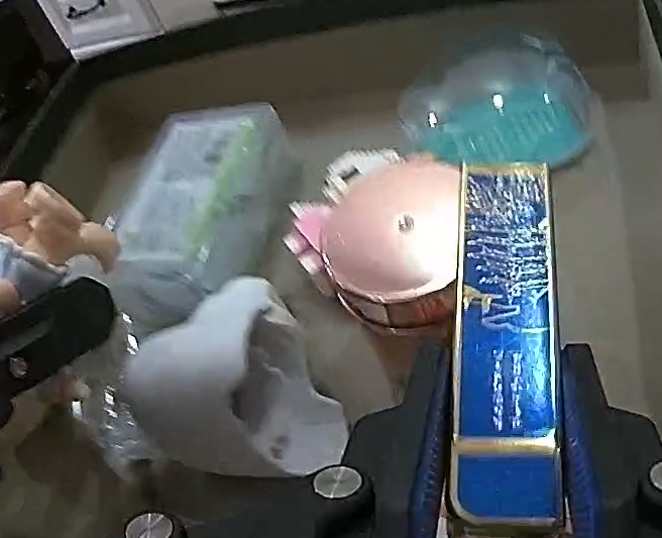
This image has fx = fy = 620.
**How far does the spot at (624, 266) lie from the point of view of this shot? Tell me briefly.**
Around 0.182 metres.

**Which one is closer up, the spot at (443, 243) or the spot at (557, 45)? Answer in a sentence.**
The spot at (443, 243) is nearer.

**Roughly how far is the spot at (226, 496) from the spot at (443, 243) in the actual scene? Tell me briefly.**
Approximately 0.106 metres.

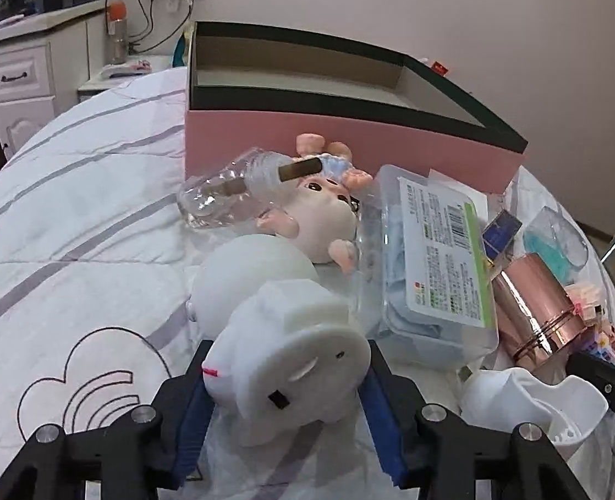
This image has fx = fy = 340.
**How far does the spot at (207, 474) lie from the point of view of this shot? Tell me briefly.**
Around 0.087 metres.

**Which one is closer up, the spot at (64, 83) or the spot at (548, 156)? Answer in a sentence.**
The spot at (64, 83) is nearer.

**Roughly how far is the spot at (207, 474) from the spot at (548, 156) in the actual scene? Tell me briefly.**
Approximately 2.261 metres.

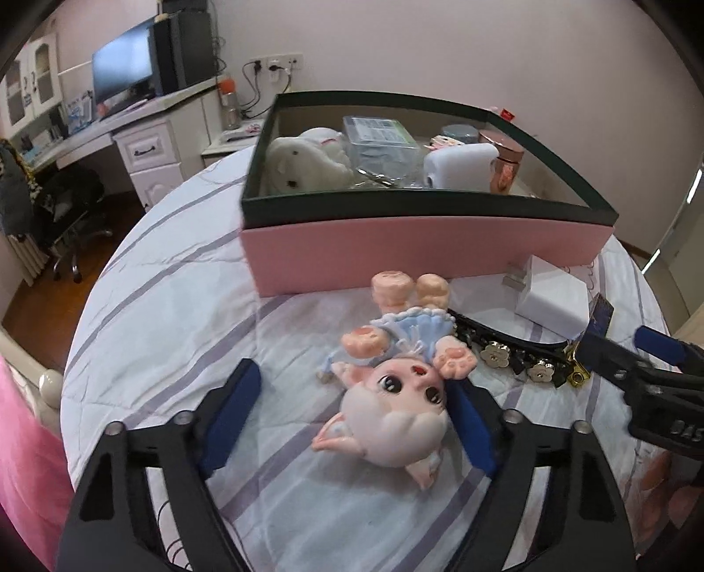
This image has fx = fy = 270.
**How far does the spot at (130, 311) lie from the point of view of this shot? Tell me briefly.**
Around 0.124 metres.

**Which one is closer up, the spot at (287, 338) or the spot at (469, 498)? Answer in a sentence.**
The spot at (469, 498) is nearer.

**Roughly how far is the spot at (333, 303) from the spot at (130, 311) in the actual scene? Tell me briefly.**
Approximately 0.123 metres.

